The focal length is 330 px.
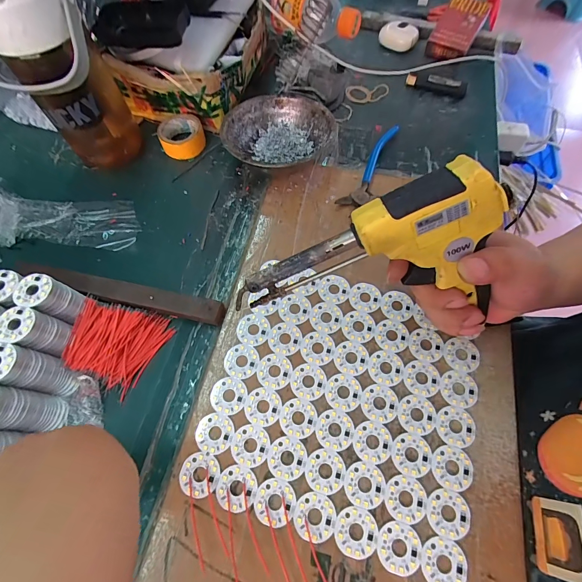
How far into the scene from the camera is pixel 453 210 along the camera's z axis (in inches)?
7.81

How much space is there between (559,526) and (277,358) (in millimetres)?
221

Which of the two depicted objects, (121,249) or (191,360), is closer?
(191,360)

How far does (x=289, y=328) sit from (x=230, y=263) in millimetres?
97

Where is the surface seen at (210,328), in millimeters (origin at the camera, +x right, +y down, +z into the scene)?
(-77, 36, 313)

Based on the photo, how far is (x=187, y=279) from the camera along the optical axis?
0.34m

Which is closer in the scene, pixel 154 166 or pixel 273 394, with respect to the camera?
pixel 273 394

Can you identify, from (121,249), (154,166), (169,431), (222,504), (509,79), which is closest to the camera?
(222,504)

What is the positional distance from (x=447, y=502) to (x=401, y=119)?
42.8 cm

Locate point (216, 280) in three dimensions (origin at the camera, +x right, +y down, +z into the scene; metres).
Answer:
(-0.076, -0.010, 0.336)

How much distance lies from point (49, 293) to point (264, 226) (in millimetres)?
205

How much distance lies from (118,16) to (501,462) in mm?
609

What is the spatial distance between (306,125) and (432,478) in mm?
395

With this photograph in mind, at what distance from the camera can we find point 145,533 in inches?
9.62

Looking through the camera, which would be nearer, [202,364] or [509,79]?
[202,364]

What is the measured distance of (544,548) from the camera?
0.704 ft

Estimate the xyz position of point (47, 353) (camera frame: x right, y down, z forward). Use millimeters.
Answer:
(-209, 54, 284)

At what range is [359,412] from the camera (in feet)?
0.90

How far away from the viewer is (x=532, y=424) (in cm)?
26.0

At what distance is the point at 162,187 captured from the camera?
0.39 m

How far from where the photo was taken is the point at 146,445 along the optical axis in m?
0.27

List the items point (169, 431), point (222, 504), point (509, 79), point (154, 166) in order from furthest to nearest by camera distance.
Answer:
point (509, 79) > point (154, 166) > point (169, 431) > point (222, 504)

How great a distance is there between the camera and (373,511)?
0.795 feet
